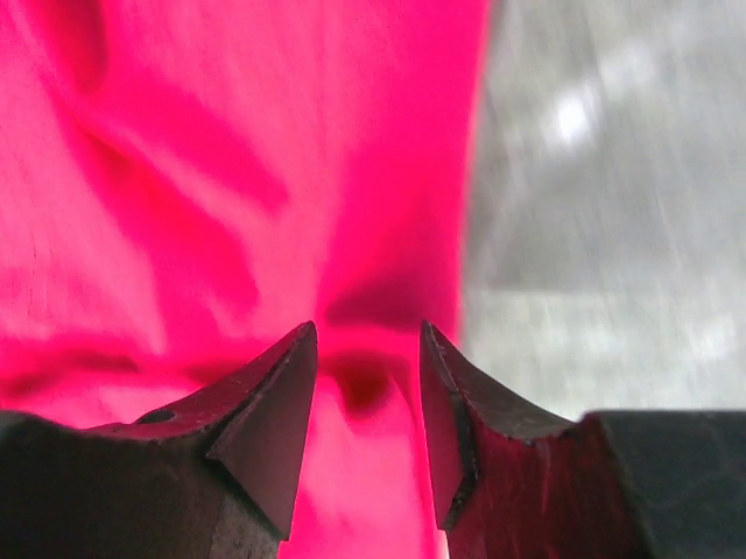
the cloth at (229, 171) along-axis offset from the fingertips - 41 mm.
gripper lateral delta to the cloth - Left 46 mm.
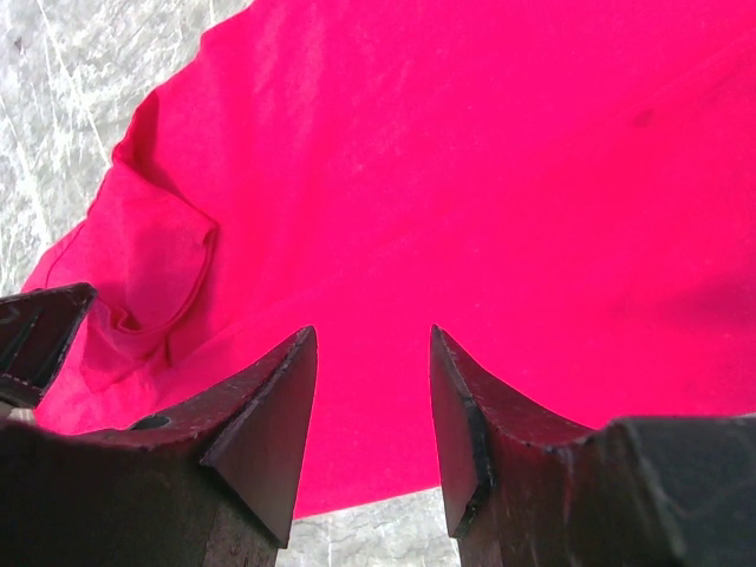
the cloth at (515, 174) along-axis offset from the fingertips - 107 mm.
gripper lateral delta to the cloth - Right 68 mm.
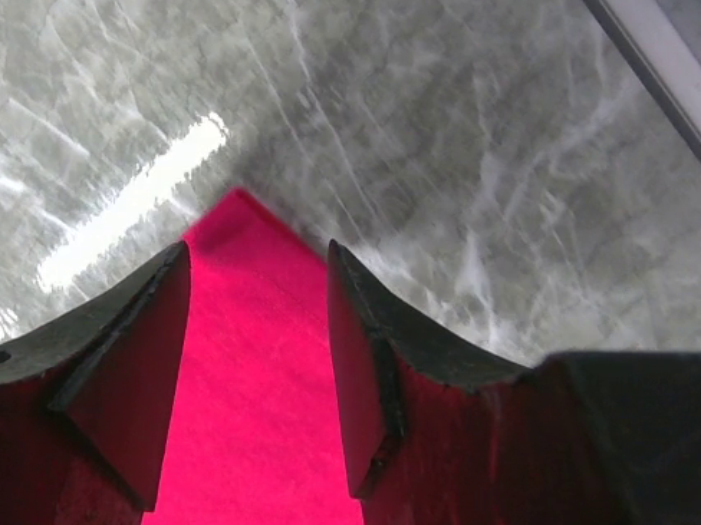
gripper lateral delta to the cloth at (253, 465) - Left 2 mm.
